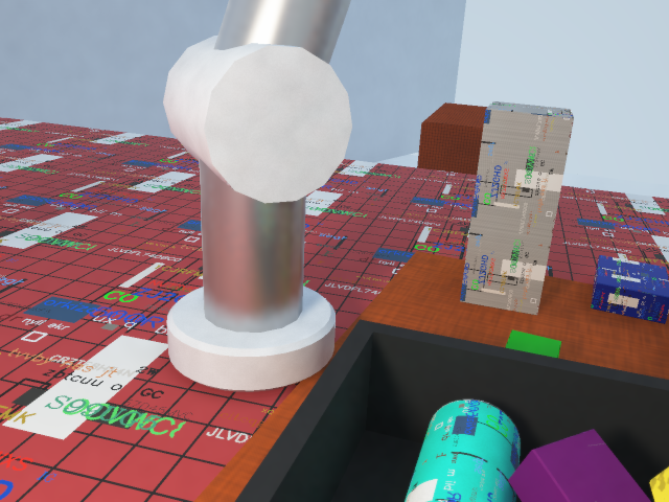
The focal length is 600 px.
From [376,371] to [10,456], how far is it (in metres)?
0.221

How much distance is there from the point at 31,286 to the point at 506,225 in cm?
44.7

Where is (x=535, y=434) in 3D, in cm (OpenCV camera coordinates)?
(12.0, 10.9, 35.3)

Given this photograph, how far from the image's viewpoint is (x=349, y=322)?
54.4 cm

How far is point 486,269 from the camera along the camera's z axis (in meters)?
0.567

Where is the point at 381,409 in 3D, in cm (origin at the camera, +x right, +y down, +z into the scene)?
(3.0, 10.1, 38.3)

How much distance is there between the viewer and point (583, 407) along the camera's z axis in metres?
0.337

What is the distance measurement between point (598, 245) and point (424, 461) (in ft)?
1.881

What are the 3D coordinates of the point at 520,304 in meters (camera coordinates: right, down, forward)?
(0.178, 0.051, 0.568)

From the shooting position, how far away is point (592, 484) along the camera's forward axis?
0.267 meters

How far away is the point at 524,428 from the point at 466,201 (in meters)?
0.623

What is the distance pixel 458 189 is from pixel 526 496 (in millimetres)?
768

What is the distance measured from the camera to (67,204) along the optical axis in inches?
32.42

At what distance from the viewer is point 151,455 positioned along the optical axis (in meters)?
0.373

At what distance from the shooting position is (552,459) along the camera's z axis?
0.272 meters

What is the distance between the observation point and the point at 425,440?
1.070 ft

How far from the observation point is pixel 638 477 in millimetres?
340
